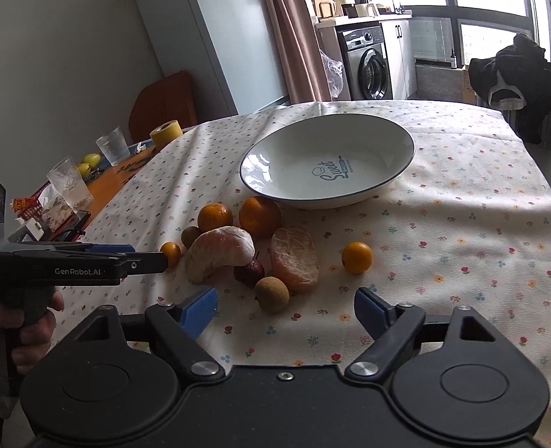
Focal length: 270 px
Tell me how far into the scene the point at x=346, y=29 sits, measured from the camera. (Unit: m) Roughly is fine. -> 1.36 meters.
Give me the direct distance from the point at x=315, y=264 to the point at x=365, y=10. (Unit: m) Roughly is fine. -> 2.10 meters.
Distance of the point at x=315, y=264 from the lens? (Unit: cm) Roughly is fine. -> 22 centimeters.
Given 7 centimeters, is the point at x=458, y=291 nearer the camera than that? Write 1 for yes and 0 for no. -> 0
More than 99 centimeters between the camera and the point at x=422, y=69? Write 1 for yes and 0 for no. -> 1
